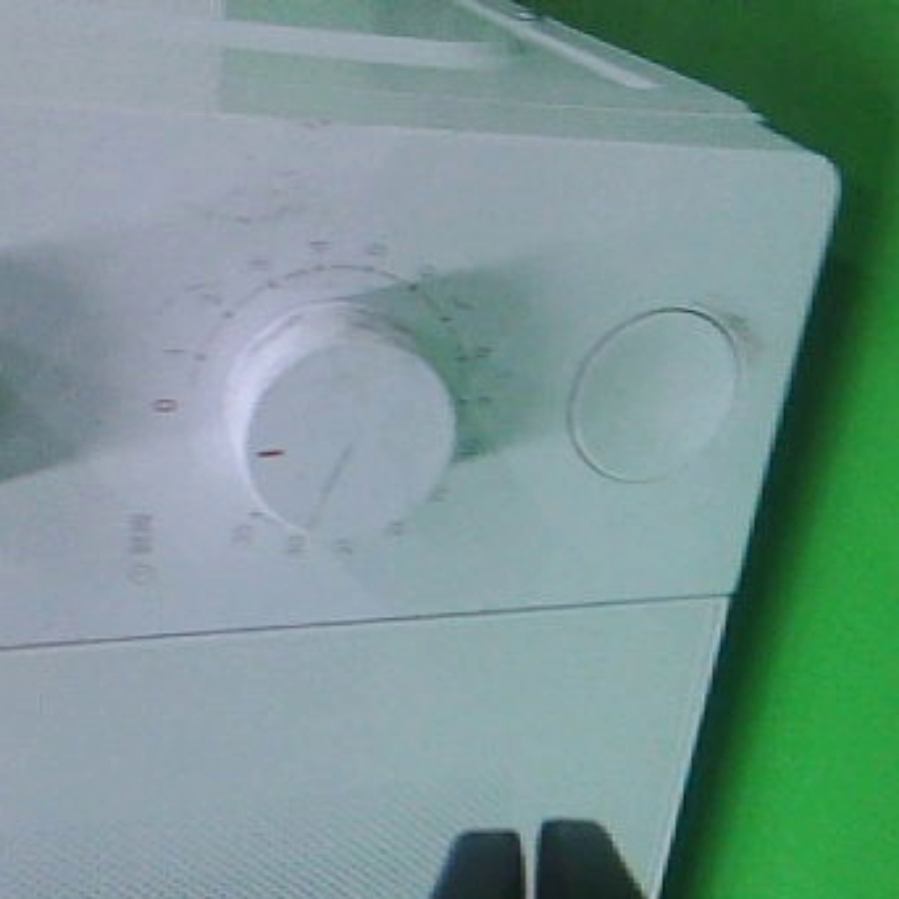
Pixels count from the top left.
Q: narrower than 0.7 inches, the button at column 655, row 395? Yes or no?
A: no
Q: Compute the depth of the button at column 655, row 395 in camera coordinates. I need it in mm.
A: 244 millimetres
